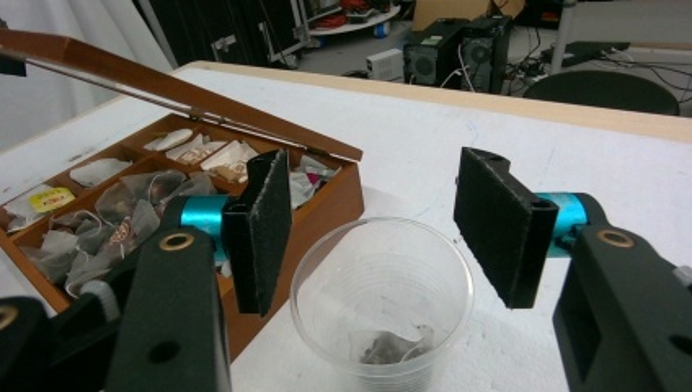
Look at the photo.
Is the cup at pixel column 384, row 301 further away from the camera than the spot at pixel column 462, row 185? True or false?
True.
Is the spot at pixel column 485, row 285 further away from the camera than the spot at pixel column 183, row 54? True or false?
False.
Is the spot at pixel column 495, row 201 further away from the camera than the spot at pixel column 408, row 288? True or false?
False.
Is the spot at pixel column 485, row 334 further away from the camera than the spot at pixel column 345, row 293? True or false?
True.
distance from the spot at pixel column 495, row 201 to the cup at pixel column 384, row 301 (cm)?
11.6 centimetres.
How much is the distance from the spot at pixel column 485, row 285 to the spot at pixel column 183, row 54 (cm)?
204.7 centimetres.
